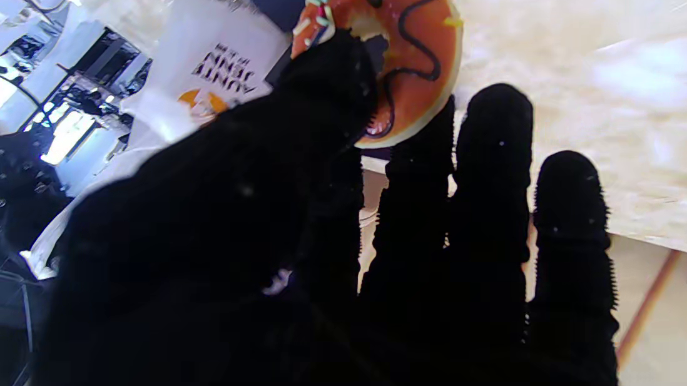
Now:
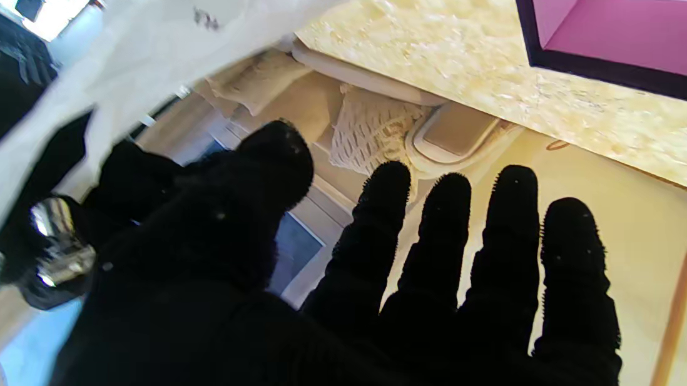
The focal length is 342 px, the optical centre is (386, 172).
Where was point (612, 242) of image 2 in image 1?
hidden
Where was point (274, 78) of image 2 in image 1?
hidden
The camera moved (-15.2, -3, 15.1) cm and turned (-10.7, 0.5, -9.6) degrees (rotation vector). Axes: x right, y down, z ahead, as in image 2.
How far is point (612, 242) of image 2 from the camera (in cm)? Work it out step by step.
In image 1: hidden, so can't triangulate
Depth by eye ~ 40.5 cm
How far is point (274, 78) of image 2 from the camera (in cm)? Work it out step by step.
In image 1: hidden, so can't triangulate
Depth by eye ~ 86.0 cm
